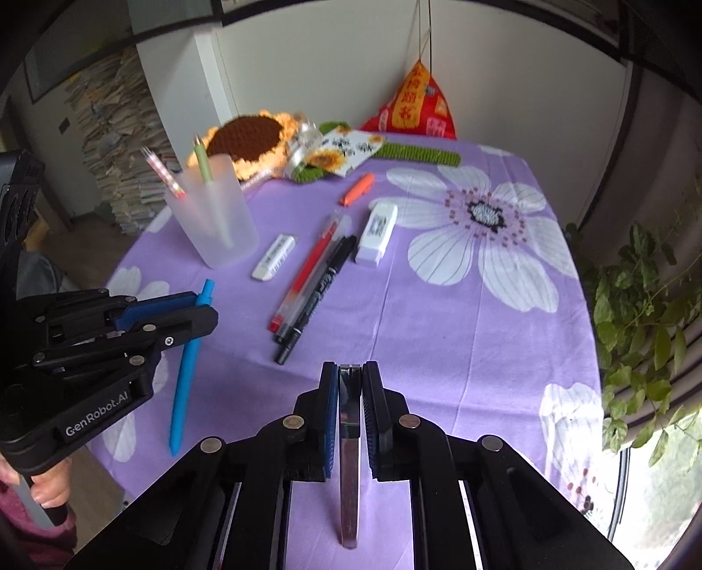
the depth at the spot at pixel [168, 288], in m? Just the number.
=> 0.252
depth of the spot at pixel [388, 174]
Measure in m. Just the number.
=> 0.327
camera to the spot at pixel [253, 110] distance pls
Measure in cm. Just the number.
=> 58.3
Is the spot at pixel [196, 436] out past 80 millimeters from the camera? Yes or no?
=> yes
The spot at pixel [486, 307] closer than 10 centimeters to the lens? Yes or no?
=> no
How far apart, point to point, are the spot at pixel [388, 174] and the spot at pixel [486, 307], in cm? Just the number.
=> 21.8
